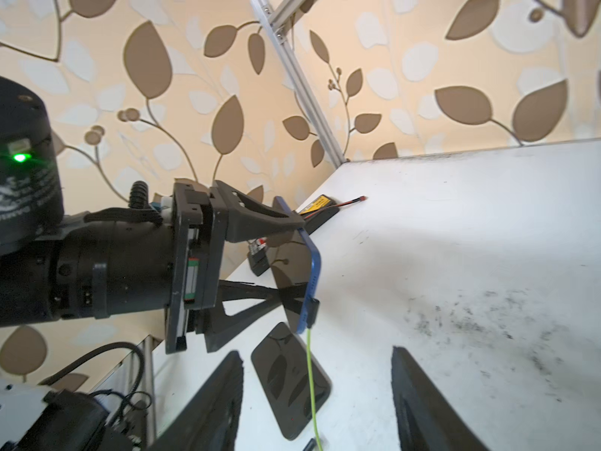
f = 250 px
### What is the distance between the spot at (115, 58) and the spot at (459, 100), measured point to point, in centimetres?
That's roughly 72.3 centimetres.

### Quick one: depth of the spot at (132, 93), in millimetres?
It's 580 millimetres away.

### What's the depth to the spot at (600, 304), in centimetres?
Roughly 21.9 centimetres.

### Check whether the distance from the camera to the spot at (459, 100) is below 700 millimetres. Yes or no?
yes

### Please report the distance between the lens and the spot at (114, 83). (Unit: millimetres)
Looks like 563 millimetres.

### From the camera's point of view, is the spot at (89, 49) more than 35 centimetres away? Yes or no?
yes

